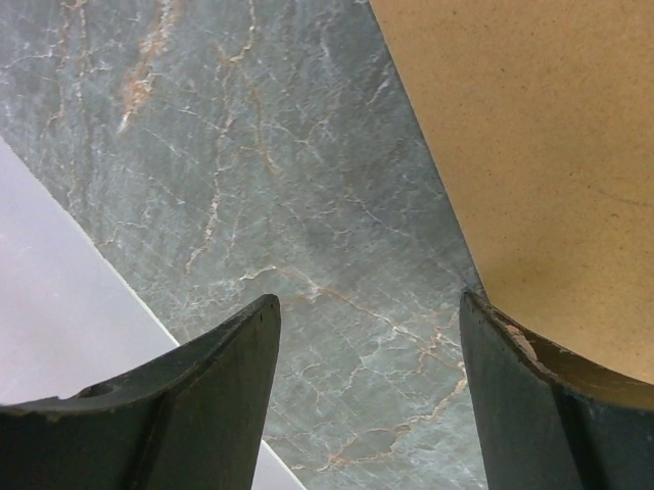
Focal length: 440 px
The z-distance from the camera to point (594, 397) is 5.9 cm.
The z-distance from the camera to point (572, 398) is 6.2 cm.
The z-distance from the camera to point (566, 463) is 6.4 cm.
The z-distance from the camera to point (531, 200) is 11.6 cm.
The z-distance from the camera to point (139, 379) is 8.3 cm.
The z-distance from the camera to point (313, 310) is 18.8 cm.
